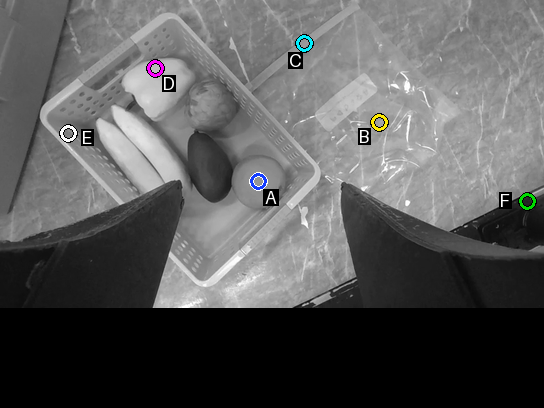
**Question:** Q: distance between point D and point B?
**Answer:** 354mm

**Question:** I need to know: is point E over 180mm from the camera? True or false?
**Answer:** true

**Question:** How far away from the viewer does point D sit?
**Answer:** 362mm

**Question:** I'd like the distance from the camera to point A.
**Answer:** 360mm

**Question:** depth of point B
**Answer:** 465mm

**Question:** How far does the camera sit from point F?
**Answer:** 484mm

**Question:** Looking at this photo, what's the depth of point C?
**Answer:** 460mm

